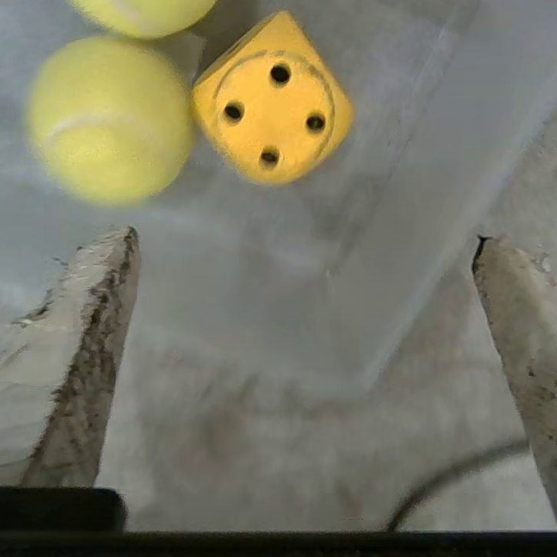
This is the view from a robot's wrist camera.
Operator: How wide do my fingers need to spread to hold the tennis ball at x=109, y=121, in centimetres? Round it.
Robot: Approximately 7 centimetres.
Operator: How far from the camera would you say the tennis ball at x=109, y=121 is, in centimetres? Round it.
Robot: Approximately 19 centimetres.
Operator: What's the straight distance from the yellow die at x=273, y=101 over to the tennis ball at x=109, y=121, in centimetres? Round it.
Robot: Approximately 6 centimetres.
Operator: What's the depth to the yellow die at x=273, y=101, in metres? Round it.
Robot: Approximately 0.19 metres.
